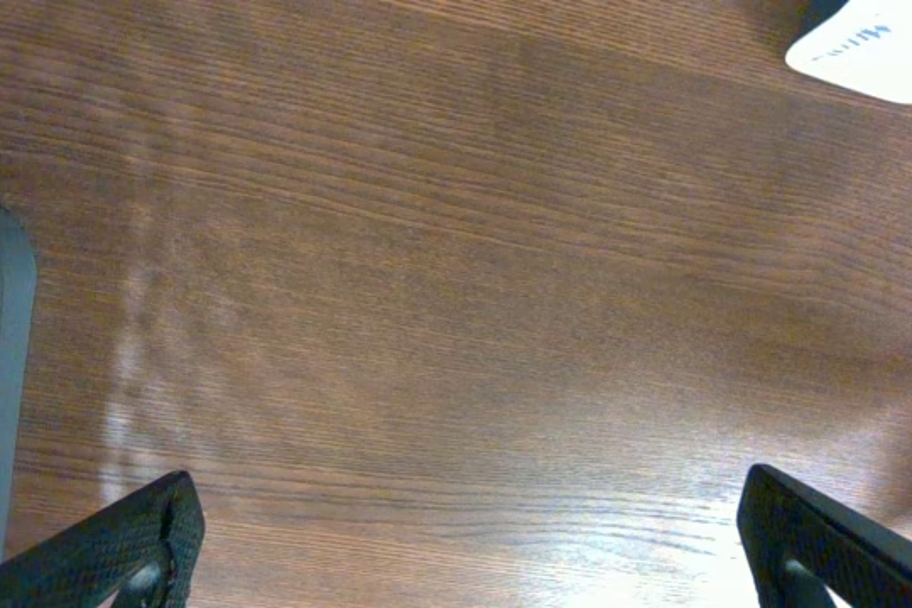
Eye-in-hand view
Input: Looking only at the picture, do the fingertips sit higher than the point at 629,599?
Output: yes
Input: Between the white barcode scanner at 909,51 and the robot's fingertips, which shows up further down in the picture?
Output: the robot's fingertips
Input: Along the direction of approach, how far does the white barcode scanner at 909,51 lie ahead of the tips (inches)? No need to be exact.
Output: 8 inches
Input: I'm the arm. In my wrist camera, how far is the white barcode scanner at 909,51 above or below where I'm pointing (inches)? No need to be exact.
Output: up 3 inches
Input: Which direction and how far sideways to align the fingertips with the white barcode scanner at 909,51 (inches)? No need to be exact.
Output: right 8 inches
